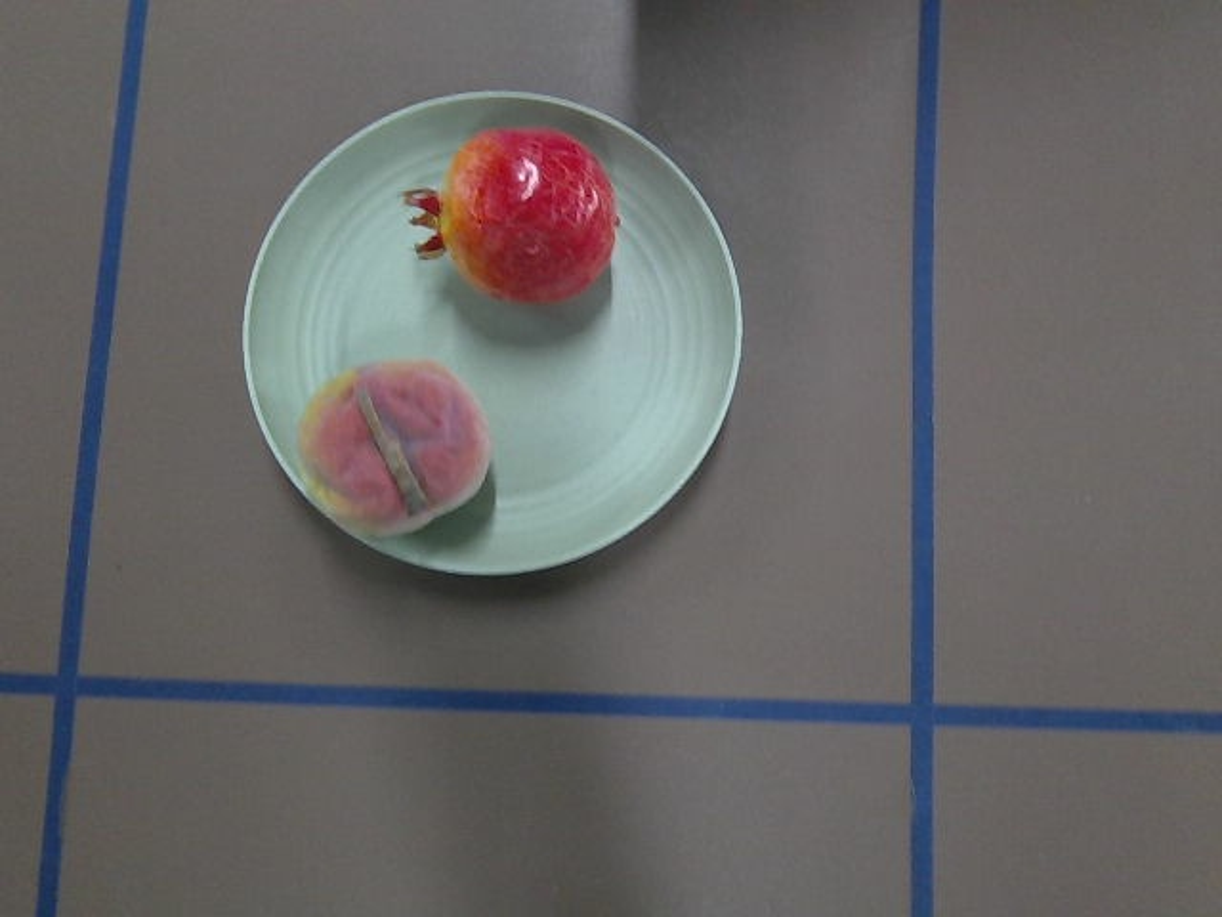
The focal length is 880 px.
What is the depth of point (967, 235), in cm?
43.2
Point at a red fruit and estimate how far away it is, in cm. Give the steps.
Position in the image: (524, 218)
Endpoints: (510, 128), (510, 298)
Size in the image = 298 - 128 = 170 px
Actual size ≈ 7.2 cm
Distance from the camera = focal length · actual size / size in the image = 880 · 7.2 / 170 = 37.3 cm
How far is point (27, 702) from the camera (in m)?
0.419
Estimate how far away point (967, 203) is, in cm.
43.3
